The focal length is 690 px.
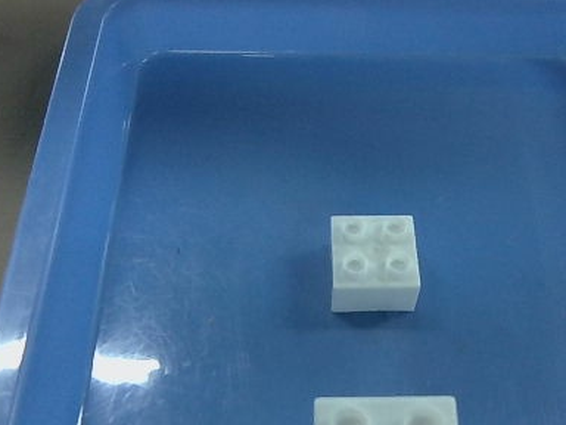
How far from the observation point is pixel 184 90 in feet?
1.09

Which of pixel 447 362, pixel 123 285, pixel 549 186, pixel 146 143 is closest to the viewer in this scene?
pixel 447 362

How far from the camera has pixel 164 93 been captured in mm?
332

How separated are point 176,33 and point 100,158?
3.20 inches

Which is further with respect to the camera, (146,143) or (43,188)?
(146,143)

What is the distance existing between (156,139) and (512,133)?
162mm

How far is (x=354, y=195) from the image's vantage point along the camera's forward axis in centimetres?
29.4

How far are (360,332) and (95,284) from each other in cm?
10.4

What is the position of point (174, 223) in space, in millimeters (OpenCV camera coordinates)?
(-45, 5, 288)

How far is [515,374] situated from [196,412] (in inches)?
4.57

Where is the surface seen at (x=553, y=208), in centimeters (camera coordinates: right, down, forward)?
(11.6, -0.2, 28.7)

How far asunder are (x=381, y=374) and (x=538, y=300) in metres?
0.07

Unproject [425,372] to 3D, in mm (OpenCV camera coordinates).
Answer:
(52, 59, 245)

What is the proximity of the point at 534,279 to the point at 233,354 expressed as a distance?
12.2 cm

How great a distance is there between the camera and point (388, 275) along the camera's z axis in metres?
0.25

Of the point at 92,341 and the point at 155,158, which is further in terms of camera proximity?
the point at 155,158

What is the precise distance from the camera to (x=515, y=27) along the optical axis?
1.098 ft

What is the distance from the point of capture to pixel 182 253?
279 mm

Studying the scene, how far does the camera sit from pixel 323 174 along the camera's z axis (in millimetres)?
301

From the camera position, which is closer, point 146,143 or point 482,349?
point 482,349

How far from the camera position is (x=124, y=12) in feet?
1.08

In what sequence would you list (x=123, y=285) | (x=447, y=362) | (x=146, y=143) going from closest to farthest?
(x=447, y=362)
(x=123, y=285)
(x=146, y=143)

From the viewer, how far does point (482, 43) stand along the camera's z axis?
340 mm
